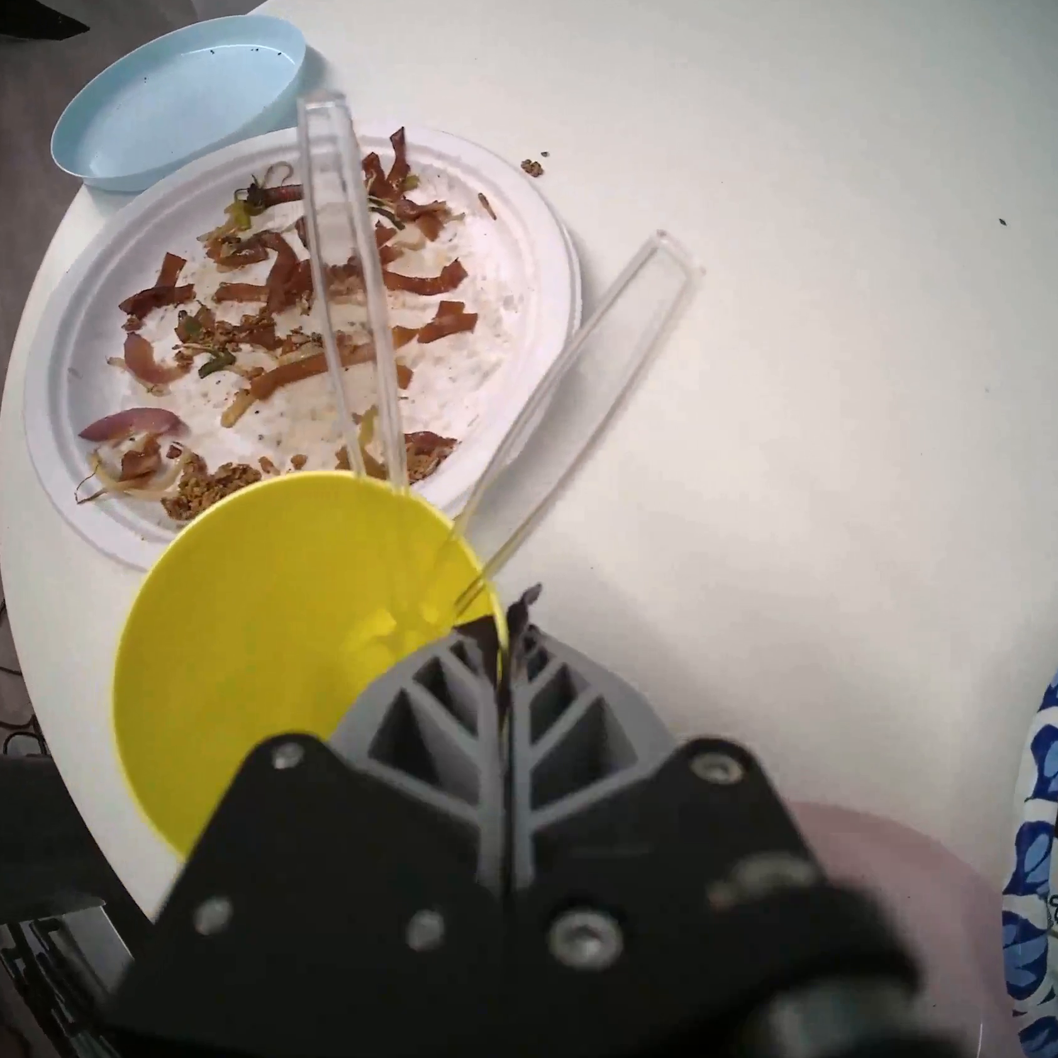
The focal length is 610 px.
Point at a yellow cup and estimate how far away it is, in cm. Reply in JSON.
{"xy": [314, 578], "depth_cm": 15.9}
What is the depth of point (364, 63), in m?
0.386
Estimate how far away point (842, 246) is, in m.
0.280
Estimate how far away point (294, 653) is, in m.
0.161
